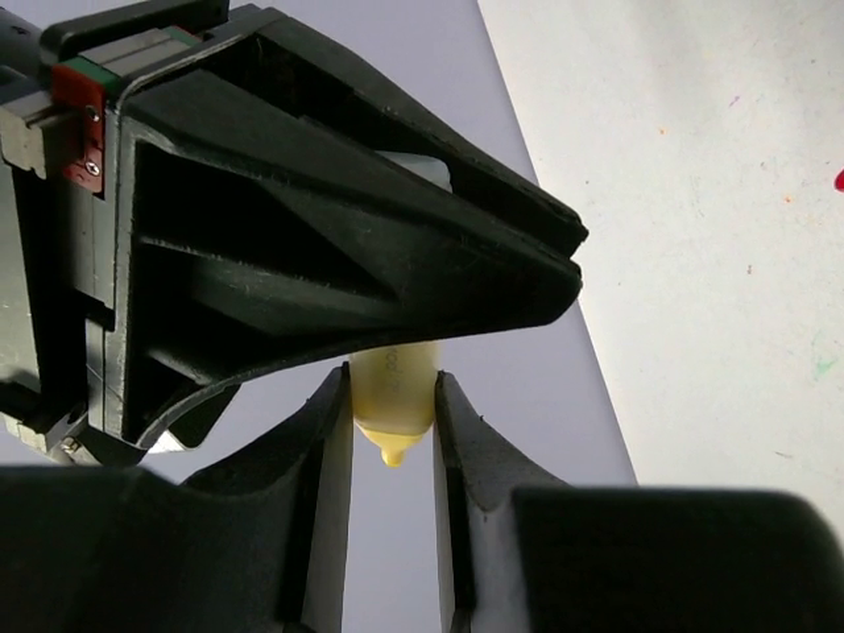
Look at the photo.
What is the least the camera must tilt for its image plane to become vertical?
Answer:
approx. 0°
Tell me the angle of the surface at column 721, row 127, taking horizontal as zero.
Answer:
approx. 0°
